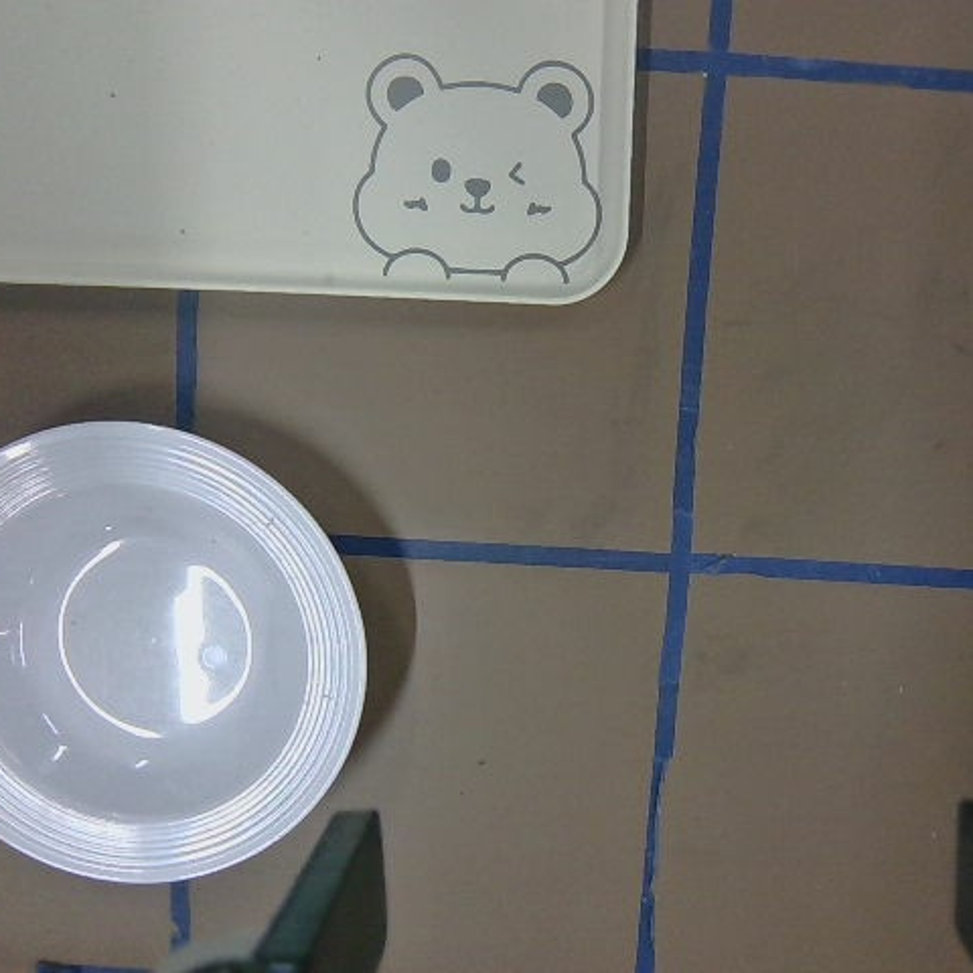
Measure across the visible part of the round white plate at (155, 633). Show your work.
Actual span ≈ 22.5 cm
Edges: (154, 426), (154, 880)
Apparent span = 880 − 426 = 454 px
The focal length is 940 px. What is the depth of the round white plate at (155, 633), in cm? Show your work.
Depth = focal length × actual span / apparent span = 940 × 22.5 / 454 = 46.6 cm
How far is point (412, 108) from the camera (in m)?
0.439
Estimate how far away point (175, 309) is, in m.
0.451
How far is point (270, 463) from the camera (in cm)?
46.3
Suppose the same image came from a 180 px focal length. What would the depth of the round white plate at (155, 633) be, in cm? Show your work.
Depth = focal length × actual span / apparent span = 180 × 22.5 / 454 = 8.9 cm
